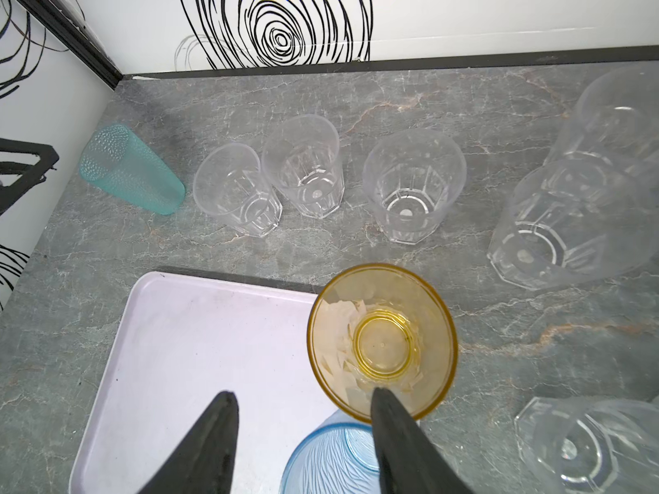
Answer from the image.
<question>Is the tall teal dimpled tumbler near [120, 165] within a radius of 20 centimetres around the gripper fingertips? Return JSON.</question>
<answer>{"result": false}</answer>
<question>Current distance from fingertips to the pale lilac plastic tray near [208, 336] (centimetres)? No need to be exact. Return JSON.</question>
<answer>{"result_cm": 28}</answer>
